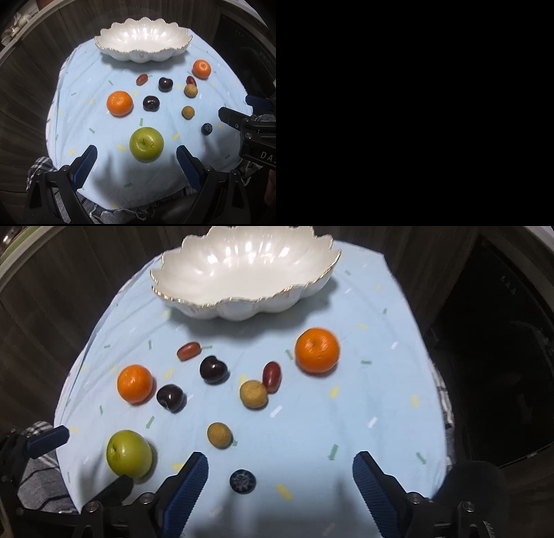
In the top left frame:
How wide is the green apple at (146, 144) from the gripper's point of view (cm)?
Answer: Best guess: 4.7cm.
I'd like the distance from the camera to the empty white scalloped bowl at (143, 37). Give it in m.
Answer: The depth is 0.309m.
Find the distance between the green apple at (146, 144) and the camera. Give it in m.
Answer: 0.131m or so.
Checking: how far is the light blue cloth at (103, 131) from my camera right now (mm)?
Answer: It's 187mm away.
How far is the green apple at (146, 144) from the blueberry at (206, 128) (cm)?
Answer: 11.4cm
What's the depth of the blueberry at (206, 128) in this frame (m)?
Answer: I'd say 0.157m.
